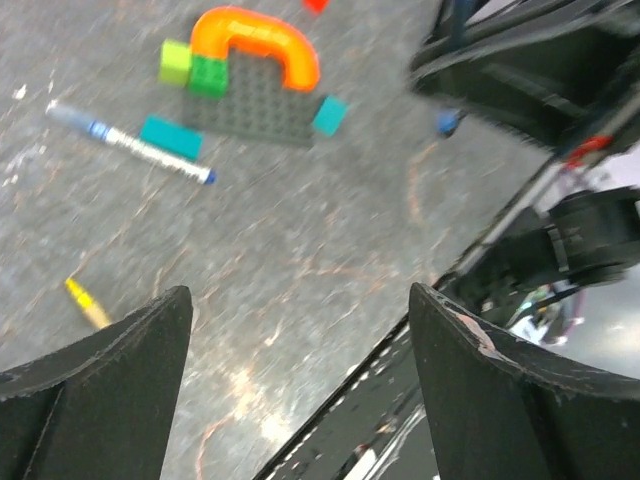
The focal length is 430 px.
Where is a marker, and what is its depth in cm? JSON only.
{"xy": [63, 114], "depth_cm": 34.8}
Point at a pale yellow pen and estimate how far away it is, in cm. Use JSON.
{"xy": [93, 310], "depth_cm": 30.4}
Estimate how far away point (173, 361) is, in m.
0.126
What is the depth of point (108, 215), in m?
0.337
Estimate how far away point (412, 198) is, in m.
0.482
